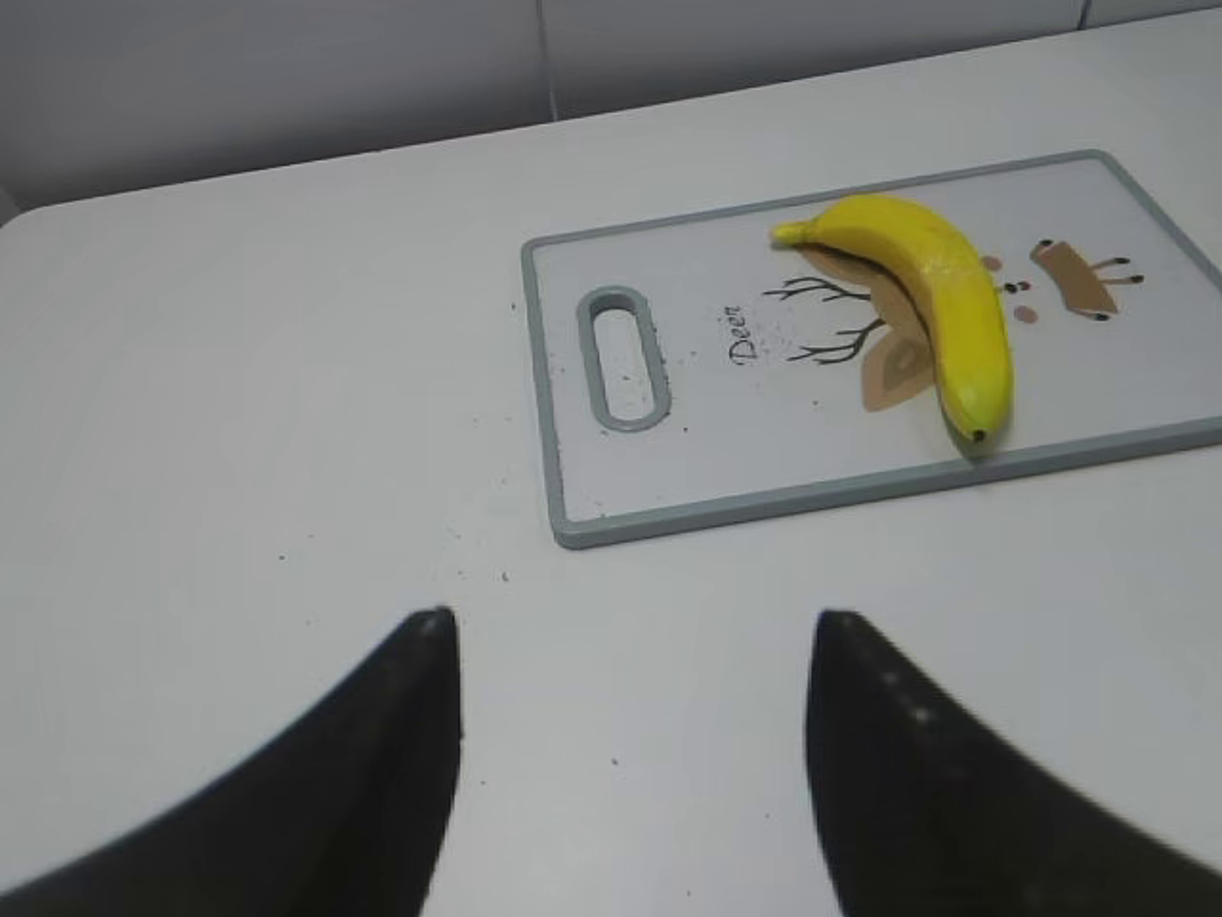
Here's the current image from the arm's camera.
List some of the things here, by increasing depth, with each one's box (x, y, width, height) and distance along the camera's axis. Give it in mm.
yellow banana: [773, 195, 241, 246]; 454 mm
gray cutting board: [523, 151, 699, 397]; 487 mm

